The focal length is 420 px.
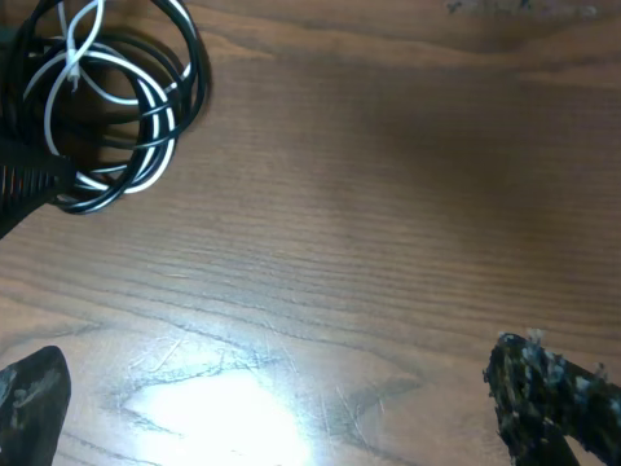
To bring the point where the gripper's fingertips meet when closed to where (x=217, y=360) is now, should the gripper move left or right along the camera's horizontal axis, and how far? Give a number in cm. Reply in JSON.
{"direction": "left", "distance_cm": 4.7}

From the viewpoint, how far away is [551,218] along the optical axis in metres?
0.251

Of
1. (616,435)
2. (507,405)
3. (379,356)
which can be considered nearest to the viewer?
(616,435)

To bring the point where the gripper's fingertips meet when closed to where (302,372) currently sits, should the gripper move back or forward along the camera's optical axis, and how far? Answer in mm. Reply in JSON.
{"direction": "forward", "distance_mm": 156}

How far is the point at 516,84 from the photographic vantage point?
0.253 m

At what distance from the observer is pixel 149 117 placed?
0.247 m

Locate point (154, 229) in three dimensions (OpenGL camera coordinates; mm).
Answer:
(-97, 2, -253)

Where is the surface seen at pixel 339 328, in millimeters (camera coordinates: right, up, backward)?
(16, -56, -251)

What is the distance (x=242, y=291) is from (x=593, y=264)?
0.199 m

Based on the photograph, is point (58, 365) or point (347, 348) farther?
point (347, 348)

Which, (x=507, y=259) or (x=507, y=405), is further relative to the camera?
(x=507, y=259)

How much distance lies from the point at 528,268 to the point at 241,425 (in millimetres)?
190

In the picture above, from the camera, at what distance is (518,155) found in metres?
0.252

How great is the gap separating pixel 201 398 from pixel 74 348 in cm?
8.7

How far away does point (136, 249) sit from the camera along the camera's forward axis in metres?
0.253

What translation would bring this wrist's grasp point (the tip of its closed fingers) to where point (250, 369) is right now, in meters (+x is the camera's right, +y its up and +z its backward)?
(-0.027, -0.048, -0.156)

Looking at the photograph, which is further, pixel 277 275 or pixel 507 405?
pixel 277 275

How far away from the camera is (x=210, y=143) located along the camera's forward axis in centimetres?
25.5

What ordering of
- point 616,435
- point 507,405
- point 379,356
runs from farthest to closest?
point 379,356, point 507,405, point 616,435

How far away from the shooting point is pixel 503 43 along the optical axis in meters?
0.254

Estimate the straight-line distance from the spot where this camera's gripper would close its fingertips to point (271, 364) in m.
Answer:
0.163

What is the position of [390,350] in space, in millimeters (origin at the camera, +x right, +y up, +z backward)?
(45, -68, -250)

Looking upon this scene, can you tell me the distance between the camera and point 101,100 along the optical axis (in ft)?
0.838

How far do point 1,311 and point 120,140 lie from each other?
13.7 cm

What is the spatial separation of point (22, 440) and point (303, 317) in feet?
0.597

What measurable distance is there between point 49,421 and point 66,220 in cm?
20.5

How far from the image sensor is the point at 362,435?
249mm
